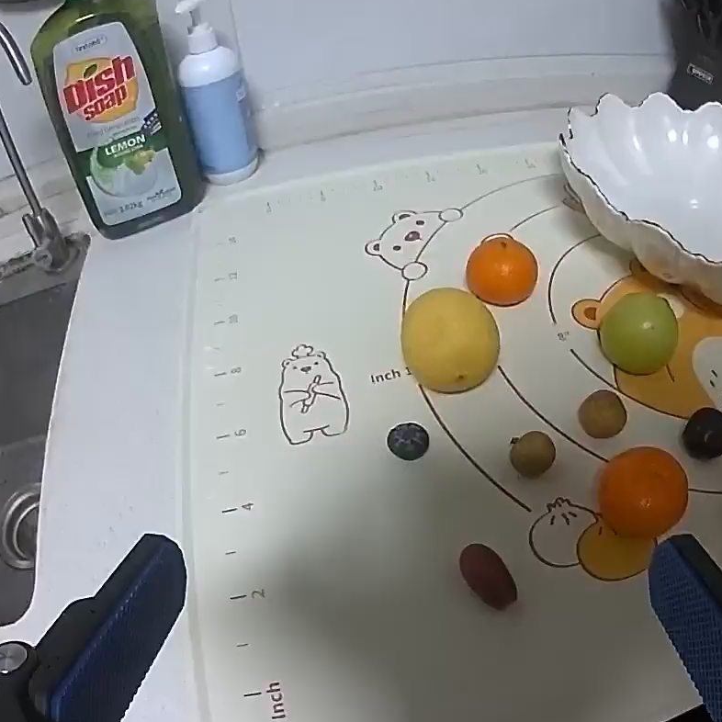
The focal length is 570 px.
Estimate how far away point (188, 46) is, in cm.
40.4
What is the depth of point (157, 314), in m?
0.388
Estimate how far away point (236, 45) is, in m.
0.465
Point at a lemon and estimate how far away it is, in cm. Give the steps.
Location: (451, 336)
Opposite edges: (450, 287), (450, 391)
Apparent span = 391 − 287 = 104 px
Real span ≈ 5.6 cm
Distance = focal length × real span ÷ apparent span = 570 × 5.6 ÷ 104 = 30.7 cm
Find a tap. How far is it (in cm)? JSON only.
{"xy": [53, 249], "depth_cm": 44.8}
